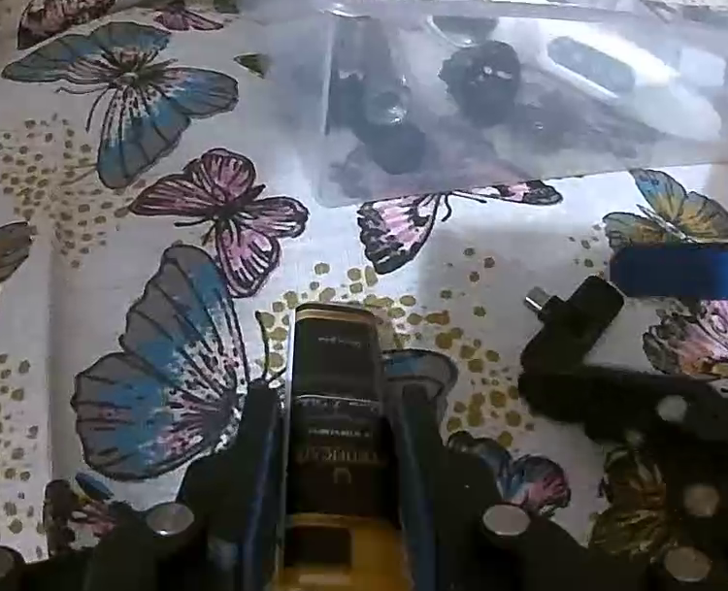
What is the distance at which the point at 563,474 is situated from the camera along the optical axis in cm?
14.6

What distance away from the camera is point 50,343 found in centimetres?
14.0

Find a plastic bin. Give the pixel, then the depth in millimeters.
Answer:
(535, 38), 151 millimeters

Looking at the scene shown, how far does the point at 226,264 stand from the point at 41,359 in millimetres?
59

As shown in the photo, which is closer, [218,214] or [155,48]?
[218,214]

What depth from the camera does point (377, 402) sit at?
0.406ft

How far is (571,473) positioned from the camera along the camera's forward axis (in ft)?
0.480

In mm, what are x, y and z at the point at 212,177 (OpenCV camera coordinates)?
(-49, -38, 185)

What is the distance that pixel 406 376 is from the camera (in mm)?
157

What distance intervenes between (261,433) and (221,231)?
8.7 cm

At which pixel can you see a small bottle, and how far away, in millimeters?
(336, 455), 113 millimeters

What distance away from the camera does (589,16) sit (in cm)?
15.2

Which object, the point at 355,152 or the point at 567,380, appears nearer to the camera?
the point at 567,380

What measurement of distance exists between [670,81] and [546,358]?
0.376 ft

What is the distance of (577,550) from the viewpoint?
0.073 meters

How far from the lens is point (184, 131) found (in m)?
0.195

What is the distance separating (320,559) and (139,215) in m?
0.120

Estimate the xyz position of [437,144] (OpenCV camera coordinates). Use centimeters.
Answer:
(2.3, -4.6, 17.8)

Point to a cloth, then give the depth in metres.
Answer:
(30,310), 0.145 metres

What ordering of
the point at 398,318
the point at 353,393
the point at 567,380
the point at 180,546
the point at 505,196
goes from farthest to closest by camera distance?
the point at 505,196 → the point at 398,318 → the point at 567,380 → the point at 353,393 → the point at 180,546
